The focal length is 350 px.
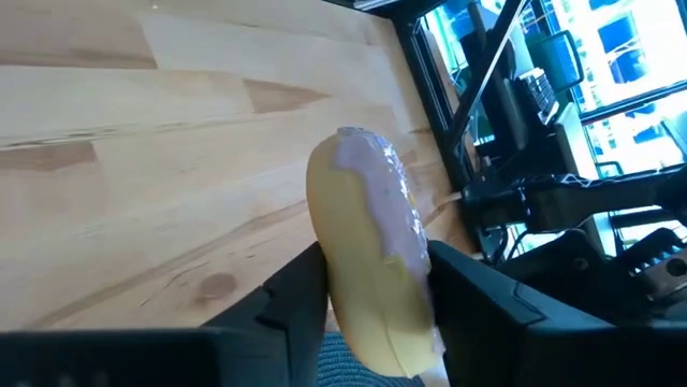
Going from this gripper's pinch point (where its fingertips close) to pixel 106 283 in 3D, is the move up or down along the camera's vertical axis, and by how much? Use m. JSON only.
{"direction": "down", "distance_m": 0.030}

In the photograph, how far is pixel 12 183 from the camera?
0.564 feet

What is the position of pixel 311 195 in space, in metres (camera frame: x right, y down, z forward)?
(-0.011, 0.000, 0.099)

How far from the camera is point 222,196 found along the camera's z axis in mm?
258

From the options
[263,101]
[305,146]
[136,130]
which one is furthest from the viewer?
[305,146]

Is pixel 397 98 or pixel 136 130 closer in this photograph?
pixel 136 130

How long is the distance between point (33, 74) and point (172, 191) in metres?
0.094

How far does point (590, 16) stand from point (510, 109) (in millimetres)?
2647

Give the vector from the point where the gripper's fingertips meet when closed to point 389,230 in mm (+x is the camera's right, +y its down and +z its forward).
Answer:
(0, -9, -17)

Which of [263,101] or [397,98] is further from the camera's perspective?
[397,98]

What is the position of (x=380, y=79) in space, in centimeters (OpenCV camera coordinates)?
(4.3, -16.3, 49.2)

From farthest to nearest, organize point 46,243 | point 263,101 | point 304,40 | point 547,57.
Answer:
point 547,57 > point 304,40 > point 263,101 > point 46,243

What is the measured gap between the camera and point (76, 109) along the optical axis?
0.201 m

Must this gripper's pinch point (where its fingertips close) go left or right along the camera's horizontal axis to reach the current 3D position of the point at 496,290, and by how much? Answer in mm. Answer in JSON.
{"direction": "right", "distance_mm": 19}

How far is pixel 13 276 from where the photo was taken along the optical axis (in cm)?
16.4

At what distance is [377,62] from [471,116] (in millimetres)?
177

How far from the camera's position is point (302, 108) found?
1.148ft

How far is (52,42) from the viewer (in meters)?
0.200

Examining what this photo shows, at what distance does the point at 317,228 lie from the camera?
100 millimetres

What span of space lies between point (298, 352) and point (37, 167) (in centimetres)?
19.6

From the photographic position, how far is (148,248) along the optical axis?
21.1 cm

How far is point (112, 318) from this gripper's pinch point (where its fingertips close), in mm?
169

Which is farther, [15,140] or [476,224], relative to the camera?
[476,224]

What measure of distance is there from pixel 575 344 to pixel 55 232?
0.227m

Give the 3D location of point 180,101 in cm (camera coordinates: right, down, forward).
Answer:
(-12.3, -6.7, 25.1)

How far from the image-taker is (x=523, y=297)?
0.222 ft

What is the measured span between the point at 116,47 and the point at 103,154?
7.5 cm
